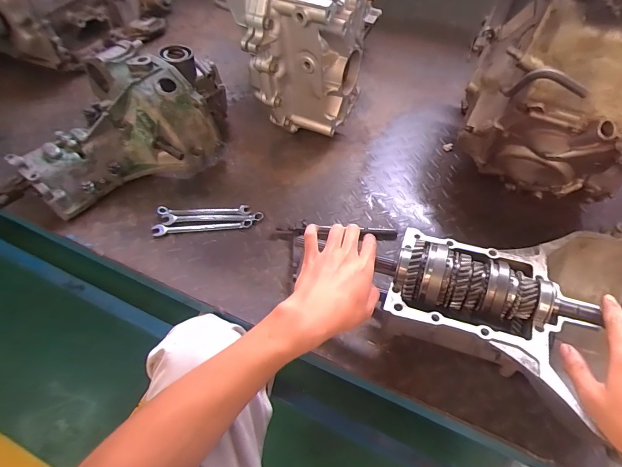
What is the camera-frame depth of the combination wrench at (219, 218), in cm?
62.8
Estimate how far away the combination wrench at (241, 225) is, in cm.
61.5
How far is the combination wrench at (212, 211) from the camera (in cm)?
63.9
